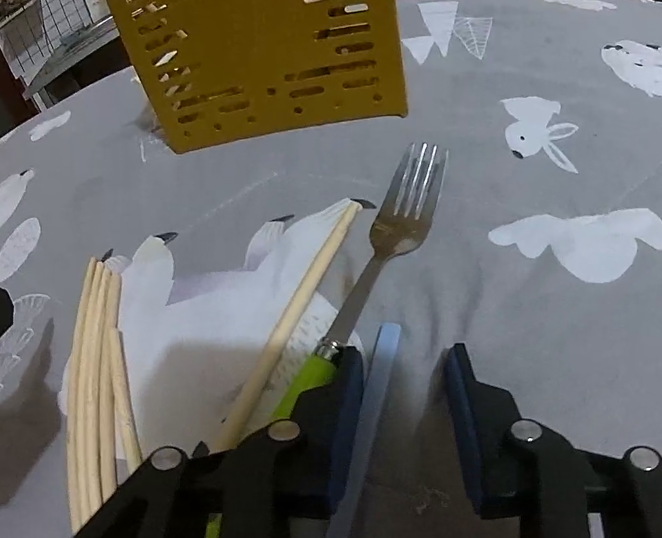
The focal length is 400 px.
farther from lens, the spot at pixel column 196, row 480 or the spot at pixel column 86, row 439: spot at pixel column 86, row 439
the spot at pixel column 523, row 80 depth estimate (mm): 203
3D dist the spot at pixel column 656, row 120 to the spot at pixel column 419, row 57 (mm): 164
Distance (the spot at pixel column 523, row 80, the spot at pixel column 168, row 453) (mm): 253
